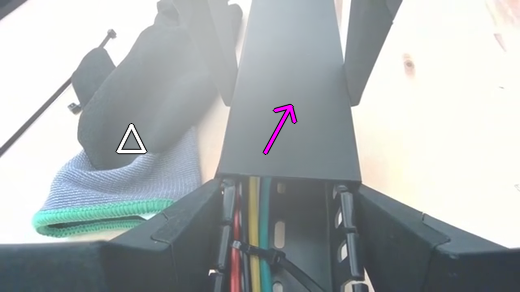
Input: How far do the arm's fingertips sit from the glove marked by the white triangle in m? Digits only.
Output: 0.101
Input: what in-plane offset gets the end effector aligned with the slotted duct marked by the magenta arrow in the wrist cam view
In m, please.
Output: right: 0.001 / up: 0.034
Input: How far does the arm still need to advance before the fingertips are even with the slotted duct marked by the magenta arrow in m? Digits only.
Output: 0.012
